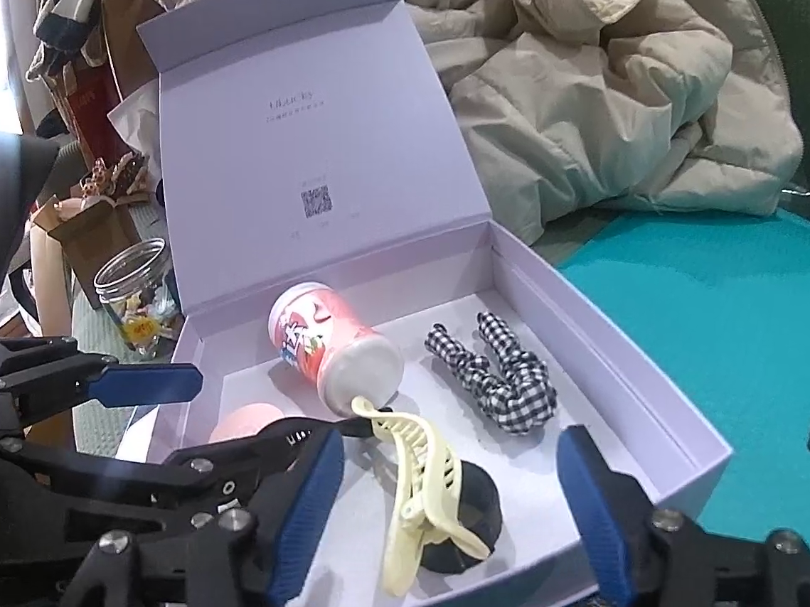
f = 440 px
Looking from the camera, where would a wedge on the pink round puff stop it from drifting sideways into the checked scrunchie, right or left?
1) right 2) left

1

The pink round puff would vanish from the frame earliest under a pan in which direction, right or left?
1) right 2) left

1

